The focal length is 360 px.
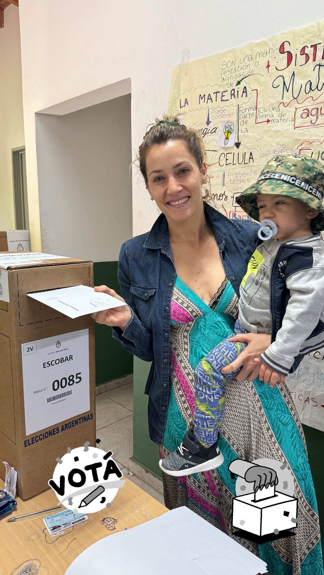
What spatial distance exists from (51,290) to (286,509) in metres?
0.88

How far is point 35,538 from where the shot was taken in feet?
2.49

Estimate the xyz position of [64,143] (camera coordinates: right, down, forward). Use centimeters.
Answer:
(-86, -127, 321)

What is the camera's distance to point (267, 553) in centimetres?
111

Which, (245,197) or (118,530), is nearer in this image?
(118,530)

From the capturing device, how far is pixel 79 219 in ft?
11.1

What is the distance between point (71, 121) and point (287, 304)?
2.96 metres

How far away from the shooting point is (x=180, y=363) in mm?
1214

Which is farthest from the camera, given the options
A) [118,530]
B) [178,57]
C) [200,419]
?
[178,57]

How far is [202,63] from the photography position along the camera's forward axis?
169 cm

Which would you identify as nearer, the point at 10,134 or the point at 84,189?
the point at 84,189

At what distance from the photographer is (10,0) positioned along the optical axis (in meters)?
3.54

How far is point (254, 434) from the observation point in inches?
42.9

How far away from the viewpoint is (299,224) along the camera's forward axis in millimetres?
978

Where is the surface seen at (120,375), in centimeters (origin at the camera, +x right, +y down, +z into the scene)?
(-44, 93, 385)

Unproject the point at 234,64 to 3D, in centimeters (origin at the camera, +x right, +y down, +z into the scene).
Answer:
(31, -96, 157)

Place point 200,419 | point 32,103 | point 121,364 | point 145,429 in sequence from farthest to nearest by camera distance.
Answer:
point 121,364 > point 32,103 > point 145,429 > point 200,419

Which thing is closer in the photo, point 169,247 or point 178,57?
point 169,247

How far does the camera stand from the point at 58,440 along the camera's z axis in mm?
950

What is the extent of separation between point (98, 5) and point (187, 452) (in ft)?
8.32

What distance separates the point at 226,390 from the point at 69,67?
246cm

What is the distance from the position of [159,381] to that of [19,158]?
381 centimetres

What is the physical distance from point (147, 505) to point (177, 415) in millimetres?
390
